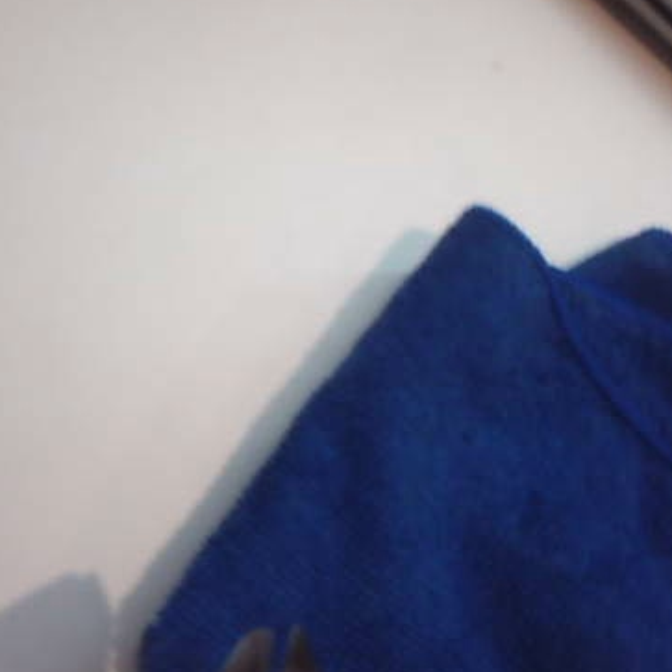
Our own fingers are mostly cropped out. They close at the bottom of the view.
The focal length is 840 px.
In the direction the gripper is pointing, how far off is the rag at (548, 532)? Roughly is fine.
0.07 m.
By how much, and which way, is the rag at (548, 532) off to the side of the gripper? Roughly is fine.
Right 0.05 m.
